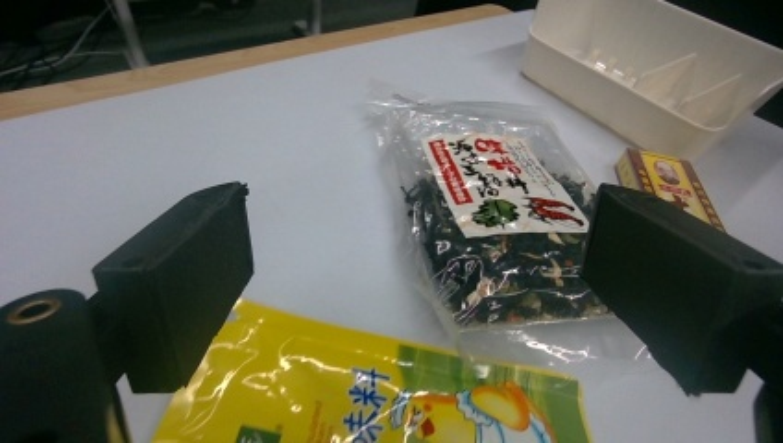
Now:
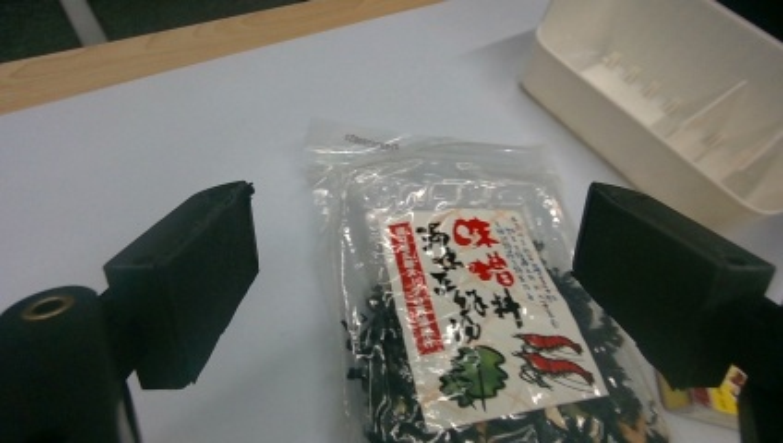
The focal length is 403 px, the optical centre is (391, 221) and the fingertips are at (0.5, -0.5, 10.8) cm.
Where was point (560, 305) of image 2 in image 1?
[557, 186]
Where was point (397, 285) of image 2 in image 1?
[437, 170]
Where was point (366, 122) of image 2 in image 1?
[408, 88]
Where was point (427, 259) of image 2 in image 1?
[457, 158]
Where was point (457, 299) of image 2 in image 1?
[480, 178]
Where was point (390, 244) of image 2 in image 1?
[430, 151]
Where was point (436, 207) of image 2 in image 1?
[462, 133]
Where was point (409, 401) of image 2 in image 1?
[450, 225]
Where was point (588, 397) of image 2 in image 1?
[579, 232]
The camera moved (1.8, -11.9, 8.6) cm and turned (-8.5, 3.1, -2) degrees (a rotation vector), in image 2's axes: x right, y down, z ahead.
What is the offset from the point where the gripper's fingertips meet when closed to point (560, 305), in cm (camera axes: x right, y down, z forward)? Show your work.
Same point in image 1: (557, 186)
Lens distortion: small
Without the rotation = (557, 186) rotated by (8.5, -3.1, 2) degrees = (538, 131)
Disparity in y = 131 − 305 = -174 px
Pixels from centre = 131 − 221 = -90 px
Depth = (focal length × move down − pixels from centre × move ahead) / disparity = (403 × (-11.9) − (-90) × 8.6) / (-174) = (-4795.7 − (-774)) / (-174) = -4021.7 / (-174) = 23.1 cm
Right of the camera = (x − centre x) × depth / focal length = (560 − 391) × 23.1 / 403 = 9.7 cm
Down from the camera = (y − centre y) × depth / focal length = (305 − 221) × 23.1 / 403 = 4.8 cm
From the fingertips = (right, down, depth) − fingertips = (9.7, 4.8, 23.1) − (0.5, -0.5, 10.8) = (9.2, 5.3, 12.3) cm
Between the fingers? no
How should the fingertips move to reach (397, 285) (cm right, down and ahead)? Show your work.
Same point in image 1: (437, 170)
Lens distortion: small
Without the rotation = (437, 170) rotated by (8.5, -3.1, 2) degrees = (419, 109)
Disparity in y = 109 − 285 = -176 px
Pixels from centre = 109 − 221 = -112 px
Depth = (focal length × move down − pixels from centre × move ahead) / disparity = (403 × (-11.9) − (-112) × 8.6) / (-176) = (-4795.7 − (-963.2)) / (-176) = -3832.5 / (-176) = 21.8 cm
Right of the camera = (x − centre x) × depth / focal length = (397 − 391) × 21.8 / 403 = 0.3 cm
Down from the camera = (y − centre y) × depth / focal length = (285 − 221) × 21.8 / 403 = 3.5 cm
From the fingertips = (right, down, depth) − fingertips = (0.3, 3.5, 21.8) − (0.5, -0.5, 10.8) = (-0.2, 4.0, 11.0) cm
Between the fingers? no
